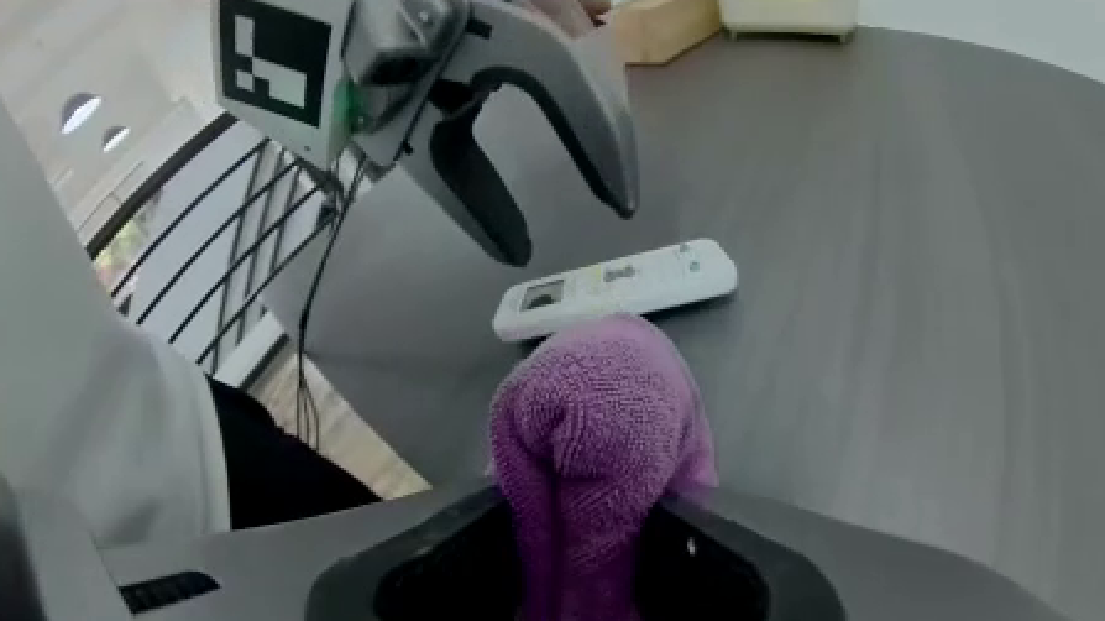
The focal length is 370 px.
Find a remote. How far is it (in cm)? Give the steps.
Pixel: (616, 283)
Opposite edges: (493, 319), (736, 262)
Span in pixels = sqrt((736 - 493)**2 + (319 - 262)**2) = 250 px
Actual span ~ 13.9 cm
Distance = focal length * actual span / span in pixels = 370 * 13.9 / 250 = 20.6 cm
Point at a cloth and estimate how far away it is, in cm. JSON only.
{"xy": [601, 458], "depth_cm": 7.9}
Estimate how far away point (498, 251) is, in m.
0.193
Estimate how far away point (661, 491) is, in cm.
8.6
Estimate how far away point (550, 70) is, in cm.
13.1
